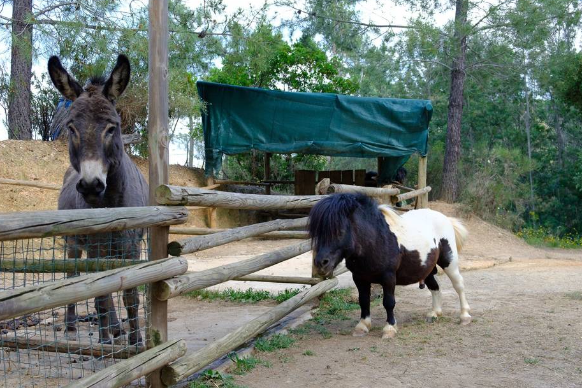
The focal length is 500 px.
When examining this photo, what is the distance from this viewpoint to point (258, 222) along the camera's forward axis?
1466cm

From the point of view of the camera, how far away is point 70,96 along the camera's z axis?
4.06 metres

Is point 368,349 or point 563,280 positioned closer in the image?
point 368,349

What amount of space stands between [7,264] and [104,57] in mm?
5933

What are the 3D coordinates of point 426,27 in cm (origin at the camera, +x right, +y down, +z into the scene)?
(363, -446, 1330)

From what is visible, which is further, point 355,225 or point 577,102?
point 577,102

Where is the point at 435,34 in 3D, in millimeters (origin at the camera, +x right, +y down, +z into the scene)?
(3883, -4294, 13367)

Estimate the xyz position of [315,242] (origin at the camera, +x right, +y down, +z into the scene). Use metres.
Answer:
(0.23, 0.46, 4.73)

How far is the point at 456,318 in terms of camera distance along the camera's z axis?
5661 millimetres

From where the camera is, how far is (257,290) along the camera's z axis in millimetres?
7369

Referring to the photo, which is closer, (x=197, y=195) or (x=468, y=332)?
(x=197, y=195)

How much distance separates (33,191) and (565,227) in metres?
22.1

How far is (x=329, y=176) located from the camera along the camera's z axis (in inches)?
590

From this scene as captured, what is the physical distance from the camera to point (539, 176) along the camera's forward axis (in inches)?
999

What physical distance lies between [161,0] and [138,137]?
4.57 metres

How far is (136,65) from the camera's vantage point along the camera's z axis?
10.5 m

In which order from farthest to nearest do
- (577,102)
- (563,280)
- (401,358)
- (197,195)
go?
1. (577,102)
2. (563,280)
3. (401,358)
4. (197,195)

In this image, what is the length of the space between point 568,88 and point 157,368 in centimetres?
1628

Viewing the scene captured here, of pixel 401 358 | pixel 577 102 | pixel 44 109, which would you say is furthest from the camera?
pixel 577 102

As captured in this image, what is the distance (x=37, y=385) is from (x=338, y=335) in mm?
2772

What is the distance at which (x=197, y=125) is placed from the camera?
58.5ft

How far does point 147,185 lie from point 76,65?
564 cm

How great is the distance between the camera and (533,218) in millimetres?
18544
